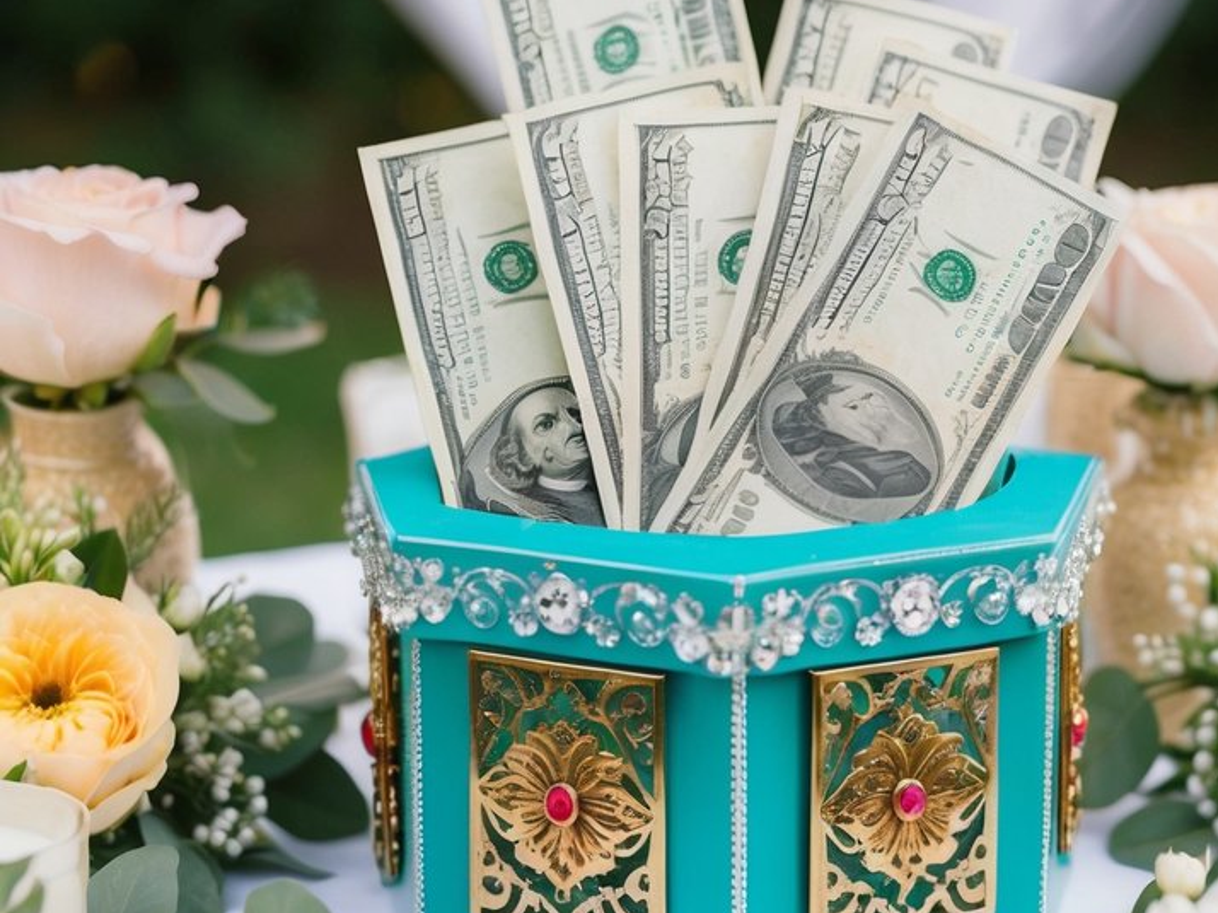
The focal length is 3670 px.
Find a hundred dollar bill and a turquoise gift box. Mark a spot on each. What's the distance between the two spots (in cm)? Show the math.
Hundred dollar bill: at (904, 345), depth ≈ 117.0 cm
Turquoise gift box: at (722, 731), depth ≈ 108.6 cm
Difference across the image ≈ 12.5 cm
Depth difference = 117.0 − 108.6 = 8.4 cm
Straight-line distance = √(difference across the image² + depth difference²) = √(12.5² + 8.4²) = 15.1 cm
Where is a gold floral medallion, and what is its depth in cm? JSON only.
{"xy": [568, 802], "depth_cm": 110.2}
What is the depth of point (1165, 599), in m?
1.292
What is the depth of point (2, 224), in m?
1.207
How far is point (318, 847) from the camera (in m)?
1.229
